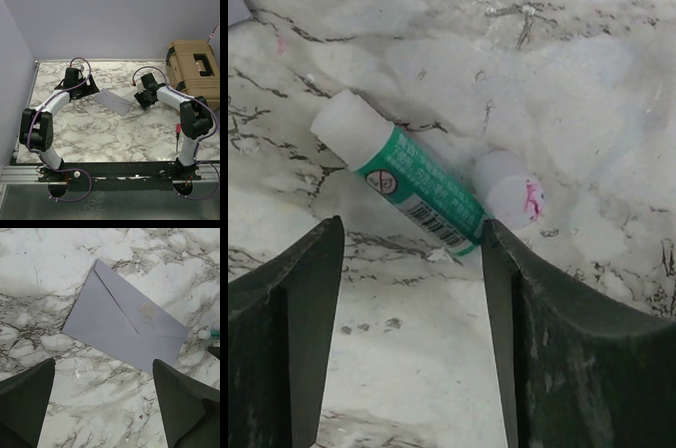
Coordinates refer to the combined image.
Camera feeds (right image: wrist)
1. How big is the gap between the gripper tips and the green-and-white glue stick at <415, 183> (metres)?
0.017 metres
